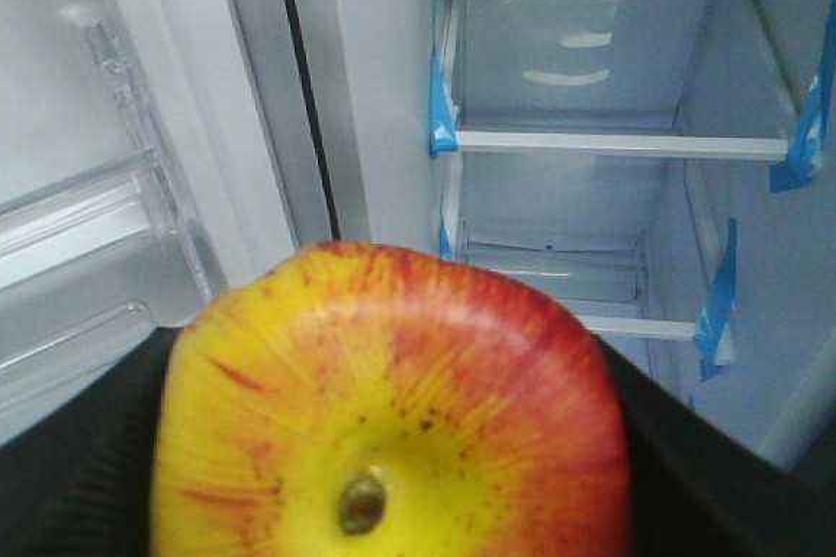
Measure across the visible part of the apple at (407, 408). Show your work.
Actual size ≈ 5.6 cm
Endpoints: (161, 408), (619, 408)
Size in the image = 619 - 161 = 458 px
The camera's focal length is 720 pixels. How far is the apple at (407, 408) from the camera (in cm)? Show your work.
Distance = focal length * actual size / size in the image = 720 * 5.6 / 458 = 8.8 cm
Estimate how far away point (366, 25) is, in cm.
39.3
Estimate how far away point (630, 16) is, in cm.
89.4
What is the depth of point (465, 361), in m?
0.087
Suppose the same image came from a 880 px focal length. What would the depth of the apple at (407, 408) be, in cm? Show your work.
Distance = focal length * actual size / size in the image = 880 * 5.6 / 458 = 10.8 cm
